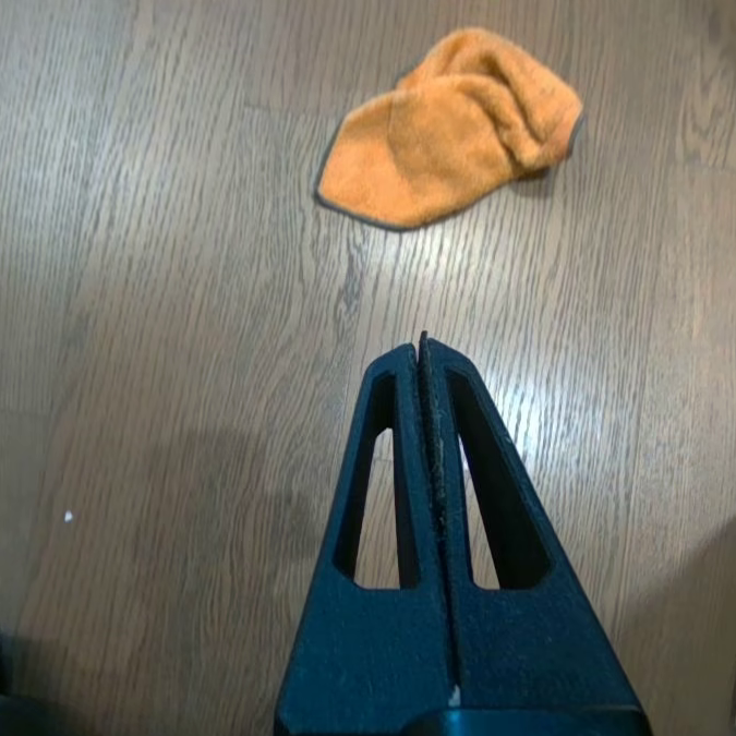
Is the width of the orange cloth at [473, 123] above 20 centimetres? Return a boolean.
false
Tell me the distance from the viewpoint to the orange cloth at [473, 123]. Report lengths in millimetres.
588 millimetres
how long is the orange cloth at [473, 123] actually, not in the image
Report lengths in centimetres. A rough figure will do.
20 centimetres
